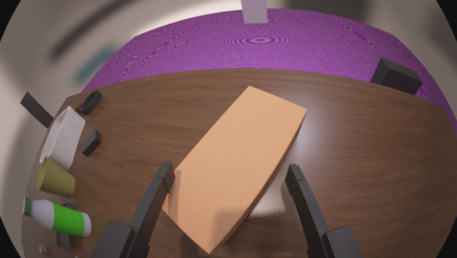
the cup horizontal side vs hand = left
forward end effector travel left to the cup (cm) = 2
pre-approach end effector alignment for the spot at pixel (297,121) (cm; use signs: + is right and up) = (7, 3)
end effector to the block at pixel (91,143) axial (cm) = 10
